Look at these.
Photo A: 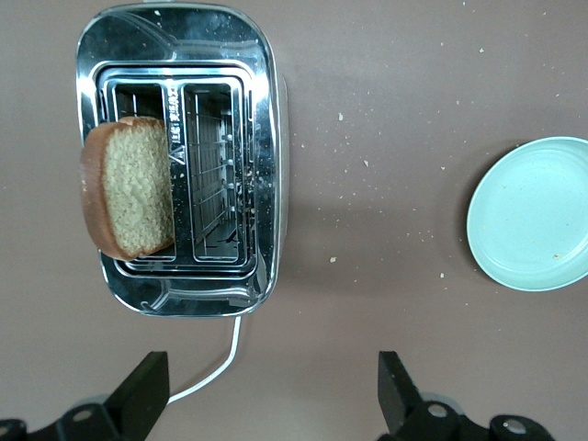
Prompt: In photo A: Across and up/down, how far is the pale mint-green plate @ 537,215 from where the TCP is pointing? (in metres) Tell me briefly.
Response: Just 0.323 m right and 0.048 m up.

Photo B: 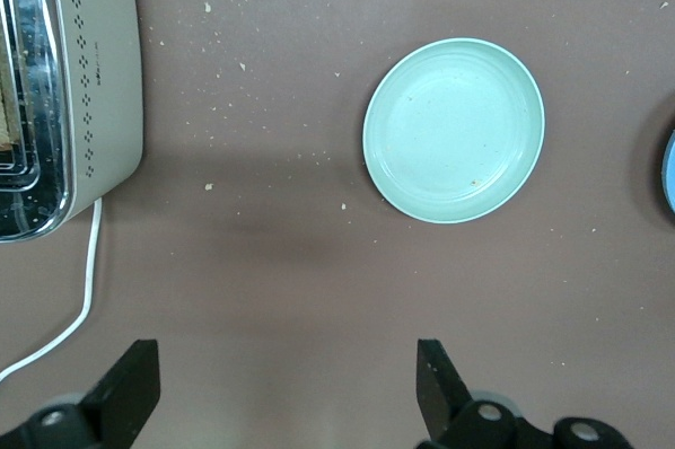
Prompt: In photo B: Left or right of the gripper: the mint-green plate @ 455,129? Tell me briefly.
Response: Right, that's it.

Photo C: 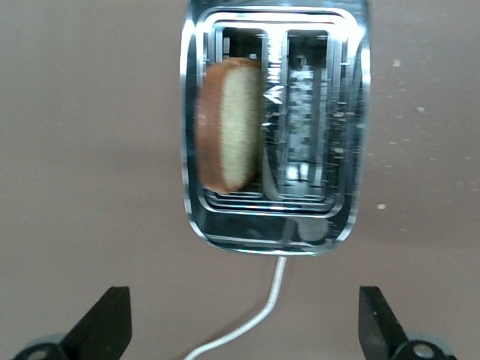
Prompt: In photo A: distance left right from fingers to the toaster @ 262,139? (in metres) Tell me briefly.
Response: Around 0.016 m left.

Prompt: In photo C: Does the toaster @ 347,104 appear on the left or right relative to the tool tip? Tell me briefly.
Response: Right, I think.

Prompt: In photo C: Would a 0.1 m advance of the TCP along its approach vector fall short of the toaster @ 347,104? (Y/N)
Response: Y

